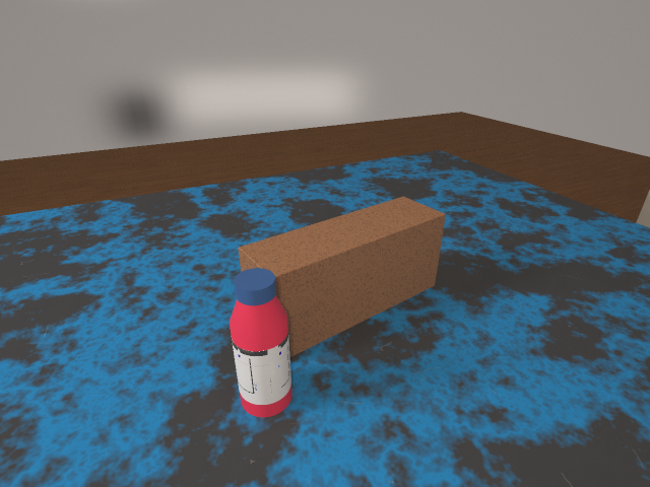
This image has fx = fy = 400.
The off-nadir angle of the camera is 61 deg.
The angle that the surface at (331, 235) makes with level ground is 0 deg.
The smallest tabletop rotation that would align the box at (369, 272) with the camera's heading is 54 deg.
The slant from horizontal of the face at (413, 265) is 90 deg.
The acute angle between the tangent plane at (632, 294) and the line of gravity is 90 deg.
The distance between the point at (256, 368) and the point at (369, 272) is 16 cm.
